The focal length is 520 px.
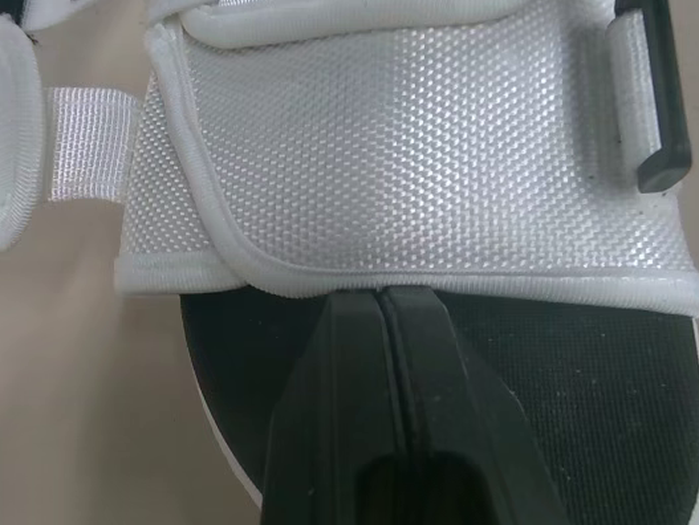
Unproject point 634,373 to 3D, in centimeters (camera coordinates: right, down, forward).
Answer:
(4.9, 1.9, 9.1)

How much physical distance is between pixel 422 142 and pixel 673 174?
0.124 ft

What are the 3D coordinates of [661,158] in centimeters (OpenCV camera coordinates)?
(4.6, -1.5, 7.8)

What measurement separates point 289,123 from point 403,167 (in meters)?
0.024

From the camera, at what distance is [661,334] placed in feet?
0.302

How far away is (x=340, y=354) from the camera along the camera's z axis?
65 mm

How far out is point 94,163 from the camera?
0.118 metres

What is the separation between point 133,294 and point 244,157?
36 mm

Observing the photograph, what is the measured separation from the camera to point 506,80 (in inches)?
3.65

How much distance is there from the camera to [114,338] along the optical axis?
0.140 m

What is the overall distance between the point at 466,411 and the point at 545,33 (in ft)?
0.231

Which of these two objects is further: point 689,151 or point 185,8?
point 185,8

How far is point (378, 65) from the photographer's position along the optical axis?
9.6 cm

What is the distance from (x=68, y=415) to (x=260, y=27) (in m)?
0.107

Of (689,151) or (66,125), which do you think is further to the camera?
(66,125)

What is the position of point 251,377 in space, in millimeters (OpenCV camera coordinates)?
(-19, 22, 101)

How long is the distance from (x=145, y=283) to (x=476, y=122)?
70mm

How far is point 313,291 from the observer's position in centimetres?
9.7

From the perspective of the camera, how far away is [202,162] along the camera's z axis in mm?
102

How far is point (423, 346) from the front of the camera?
0.218 feet
